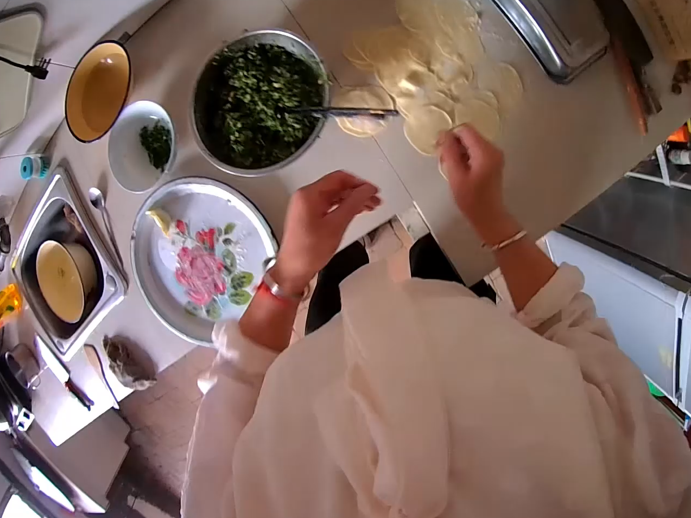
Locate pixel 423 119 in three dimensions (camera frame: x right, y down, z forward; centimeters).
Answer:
(11.9, -22.2, 48.9)

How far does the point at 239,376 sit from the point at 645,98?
871 millimetres

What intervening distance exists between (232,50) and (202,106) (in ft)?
0.324

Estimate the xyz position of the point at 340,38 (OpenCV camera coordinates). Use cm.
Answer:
(-2.0, -35.0, 45.0)

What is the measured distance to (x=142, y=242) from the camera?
0.558 m

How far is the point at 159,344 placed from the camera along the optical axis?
639 millimetres

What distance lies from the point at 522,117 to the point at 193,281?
667 mm

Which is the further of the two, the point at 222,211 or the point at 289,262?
the point at 222,211

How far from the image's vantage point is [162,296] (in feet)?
1.999

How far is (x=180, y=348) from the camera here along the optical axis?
0.635m

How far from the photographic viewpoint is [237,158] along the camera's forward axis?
1.535 ft

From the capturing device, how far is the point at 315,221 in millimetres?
327

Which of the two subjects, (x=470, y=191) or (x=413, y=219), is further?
(x=413, y=219)

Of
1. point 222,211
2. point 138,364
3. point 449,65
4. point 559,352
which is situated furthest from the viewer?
point 138,364

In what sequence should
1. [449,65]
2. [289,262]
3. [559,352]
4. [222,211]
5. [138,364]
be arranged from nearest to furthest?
[559,352] < [289,262] < [449,65] < [222,211] < [138,364]

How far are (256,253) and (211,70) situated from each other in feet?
1.043

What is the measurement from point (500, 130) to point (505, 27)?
0.196 metres

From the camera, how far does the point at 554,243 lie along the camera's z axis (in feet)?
3.441

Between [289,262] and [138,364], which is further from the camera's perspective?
[138,364]

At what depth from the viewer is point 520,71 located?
0.453 meters

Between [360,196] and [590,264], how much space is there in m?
0.870

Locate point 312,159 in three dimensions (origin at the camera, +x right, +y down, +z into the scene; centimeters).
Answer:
(-5.7, -16.1, 52.7)

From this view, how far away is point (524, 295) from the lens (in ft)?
1.209
